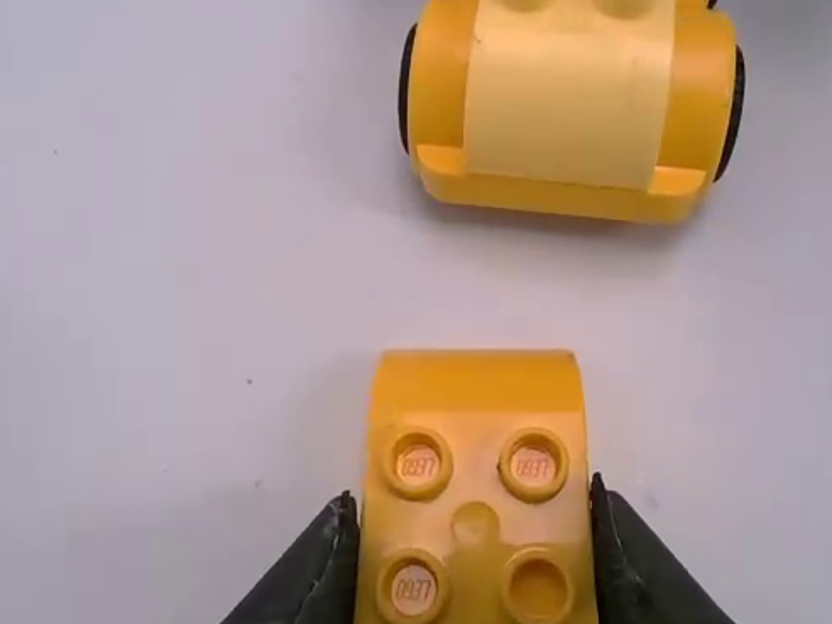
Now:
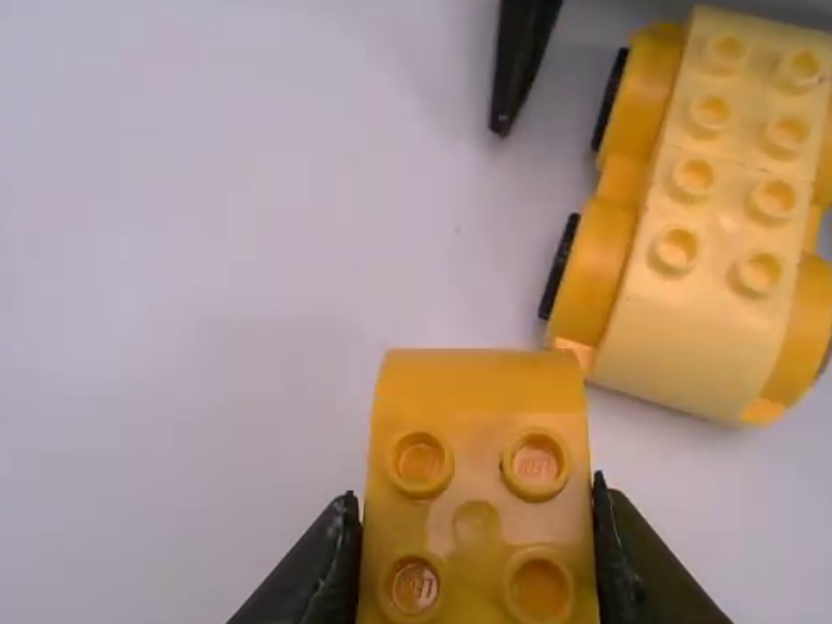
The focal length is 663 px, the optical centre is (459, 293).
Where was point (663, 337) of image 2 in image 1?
[523, 77]
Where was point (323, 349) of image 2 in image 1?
[159, 221]
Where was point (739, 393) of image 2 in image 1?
[630, 140]
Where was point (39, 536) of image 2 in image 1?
out of view
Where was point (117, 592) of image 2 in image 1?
out of view
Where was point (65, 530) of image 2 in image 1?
out of view
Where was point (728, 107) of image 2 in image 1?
out of view
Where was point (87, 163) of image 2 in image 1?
out of view
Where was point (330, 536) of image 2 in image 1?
on the gripper
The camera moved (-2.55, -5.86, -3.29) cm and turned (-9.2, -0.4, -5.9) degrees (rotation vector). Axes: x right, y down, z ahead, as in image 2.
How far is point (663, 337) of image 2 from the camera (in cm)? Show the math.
Same point in image 1: (523, 77)
Lens distortion: small
With the camera's turn undone = (523, 77) rotated by (9.2, 0.4, 5.9) degrees = (561, -40)
Parallax in y = -40 - 337 = -377 px
Pixels from centre = -40 - 293 = -333 px
Depth = (focal length * move down - pixels from centre * move ahead) / parallax = (663 * (-5.86) - (-333) * (-3.29)) / (-377) = (-3885.18 - 1095.57) / (-377) = -4980.75 / (-377) = 13.2 cm
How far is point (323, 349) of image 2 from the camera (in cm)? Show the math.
Same point in image 1: (159, 221)
Lens distortion: small
With the camera's turn undone = (159, 221) rotated by (9.2, 0.4, 5.9) degrees = (169, 79)
Parallax in y = 79 - 349 = -270 px
Pixels from centre = 79 - 293 = -214 px
Depth = (focal length * move down - pixels from centre * move ahead) / parallax = (663 * (-5.86) - (-214) * (-3.29)) / (-270) = (-3885.18 - 704.06) / (-270) = -4589.24 / (-270) = 17.0 cm
